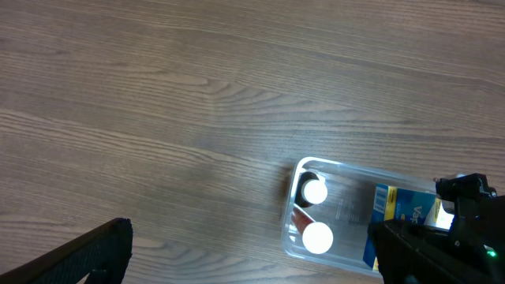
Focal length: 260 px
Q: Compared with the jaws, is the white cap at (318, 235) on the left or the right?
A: right
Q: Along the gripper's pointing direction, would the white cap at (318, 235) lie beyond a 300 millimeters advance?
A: no
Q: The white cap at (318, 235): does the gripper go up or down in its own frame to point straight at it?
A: down
